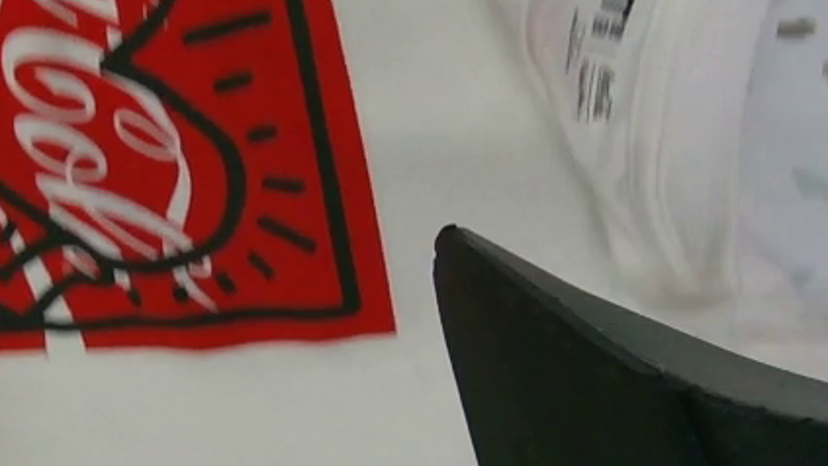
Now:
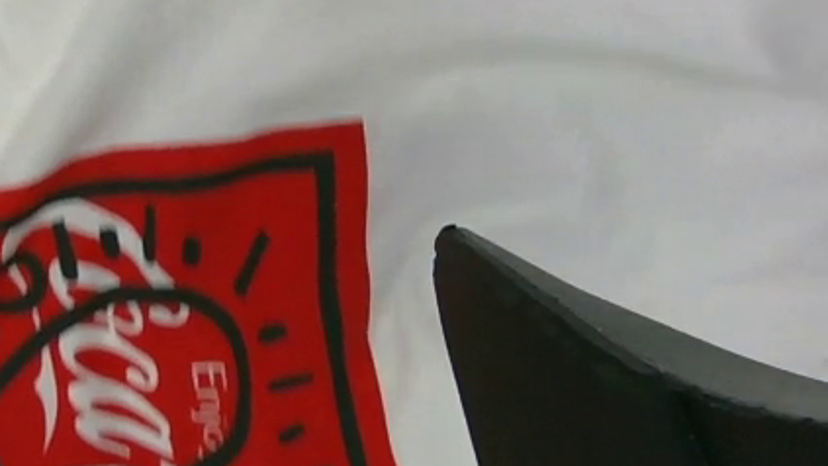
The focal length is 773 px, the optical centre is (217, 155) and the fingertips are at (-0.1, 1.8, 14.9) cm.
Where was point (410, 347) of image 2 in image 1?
out of view
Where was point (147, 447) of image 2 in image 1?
[94, 13]
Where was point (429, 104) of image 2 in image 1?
out of view
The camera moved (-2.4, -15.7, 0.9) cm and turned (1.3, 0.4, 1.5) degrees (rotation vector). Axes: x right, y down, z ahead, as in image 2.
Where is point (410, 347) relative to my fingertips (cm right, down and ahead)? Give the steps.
In image 1: out of view, so can't triangulate
Depth ≈ 25.4 cm
Right of the camera = (x - centre x) × depth / focal length = (410 - 217) × 25.4 / 773 = 6.3 cm
Down from the camera = (y - centre y) × depth / focal length = (347 - 155) × 25.4 / 773 = 6.3 cm
From the fingertips = (right, down, depth) - fingertips = (6.3, 6.3, 25.4) - (-0.1, 1.8, 14.9) = (6.4, 4.5, 10.5) cm
If I closed now, would that point be between the fingertips? no
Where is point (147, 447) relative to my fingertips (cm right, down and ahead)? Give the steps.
In image 1: (94, 13)
Lens distortion: small
With the camera's turn undone = (94, 13) rotated by (-1.3, -0.4, -1.5) degrees = (86, 34)
Disparity in y = 34 - 447 = -413 px
Pixels from centre = 34 - 155 = -121 px
Depth = (focal length × move down - pixels from centre × move ahead) / disparity = (773 × (-15.7) - (-121) × 0.9) / (-413) = (-12136.1 - (-108.9)) / (-413) = -12027.2 / (-413) = 29.1 cm
Right of the camera = (x - centre x) × depth / focal length = (147 - 217) × 29.1 / 773 = -2.6 cm
Down from the camera = (y - centre y) × depth / focal length = (447 - 155) × 29.1 / 773 = 11.0 cm
From the fingertips = (right, down, depth) - fingertips = (-2.6, 11.0, 29.1) - (-0.1, 1.8, 14.9) = (-2.5, 9.2, 14.2) cm
If I closed now, would that point be between the fingertips? no
